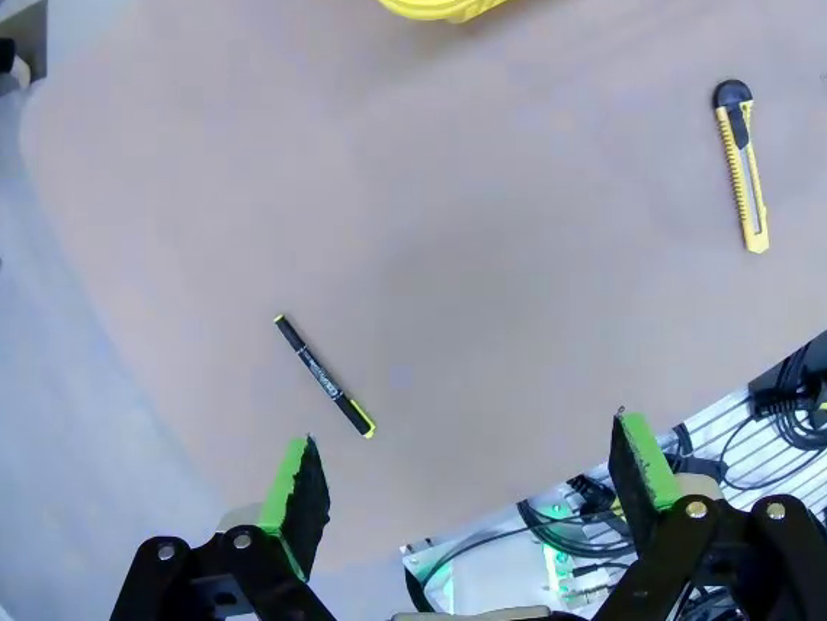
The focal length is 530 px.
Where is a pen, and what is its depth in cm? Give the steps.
Location: (323, 375)
Edges: (274, 318), (373, 434)
Apparent span = sqrt((373 - 274)^2 + (434 - 318)^2) = 153 px
True span: about 13.4 cm
Distance = focal length * true span / apparent span = 530 * 13.4 / 153 = 46.4 cm
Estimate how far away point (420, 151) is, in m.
0.399
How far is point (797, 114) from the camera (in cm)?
36.4
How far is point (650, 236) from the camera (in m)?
0.400
